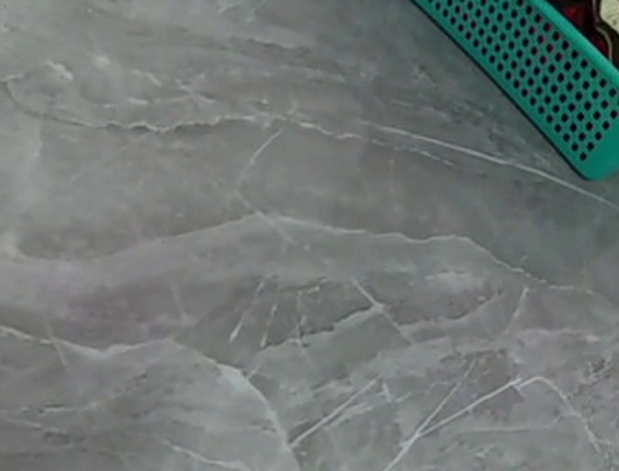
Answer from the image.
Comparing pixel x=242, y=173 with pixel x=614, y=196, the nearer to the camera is pixel x=242, y=173.
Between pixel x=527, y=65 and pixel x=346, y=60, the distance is 14.9cm.
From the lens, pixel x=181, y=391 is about 31.9cm away.
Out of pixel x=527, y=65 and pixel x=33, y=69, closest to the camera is pixel x=33, y=69.
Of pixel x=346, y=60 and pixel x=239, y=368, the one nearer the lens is pixel x=239, y=368.
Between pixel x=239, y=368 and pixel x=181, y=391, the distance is 3.2cm.
